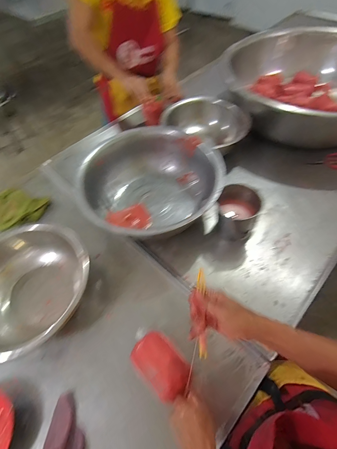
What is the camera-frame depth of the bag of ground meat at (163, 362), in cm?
52.6
